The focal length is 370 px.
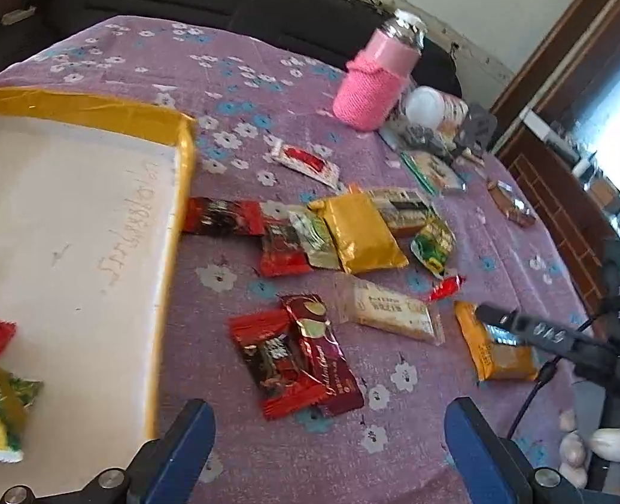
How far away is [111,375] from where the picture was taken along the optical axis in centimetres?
16.0

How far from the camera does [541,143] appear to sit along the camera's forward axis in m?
1.216

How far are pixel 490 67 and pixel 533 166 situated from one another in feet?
2.463

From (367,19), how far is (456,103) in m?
1.026

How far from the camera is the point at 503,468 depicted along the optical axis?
0.213ft

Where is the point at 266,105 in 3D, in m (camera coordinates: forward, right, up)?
(0.446, -0.056, 0.189)

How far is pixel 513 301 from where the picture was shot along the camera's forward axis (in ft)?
1.233

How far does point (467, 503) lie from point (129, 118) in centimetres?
38.5

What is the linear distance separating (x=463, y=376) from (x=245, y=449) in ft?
0.615

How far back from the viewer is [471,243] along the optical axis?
42.1cm

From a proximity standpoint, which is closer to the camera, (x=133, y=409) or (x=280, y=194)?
(x=133, y=409)

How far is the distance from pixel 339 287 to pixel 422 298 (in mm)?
86

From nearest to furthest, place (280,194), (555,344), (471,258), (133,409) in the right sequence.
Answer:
(133,409), (555,344), (280,194), (471,258)

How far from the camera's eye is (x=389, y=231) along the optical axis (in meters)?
0.310

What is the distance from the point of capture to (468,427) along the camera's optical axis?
0.083 meters

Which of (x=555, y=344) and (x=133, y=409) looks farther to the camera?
(x=555, y=344)

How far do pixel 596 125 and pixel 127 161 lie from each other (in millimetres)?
1824

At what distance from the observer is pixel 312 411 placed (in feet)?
0.648

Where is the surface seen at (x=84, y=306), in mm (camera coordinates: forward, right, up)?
(178, -127, -26)

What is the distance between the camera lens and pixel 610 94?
113.8 cm

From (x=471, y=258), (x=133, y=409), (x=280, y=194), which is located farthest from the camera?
(x=471, y=258)

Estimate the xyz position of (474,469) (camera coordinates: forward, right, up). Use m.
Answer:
(0.074, 0.041, -0.053)

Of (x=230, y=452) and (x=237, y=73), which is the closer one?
(x=230, y=452)
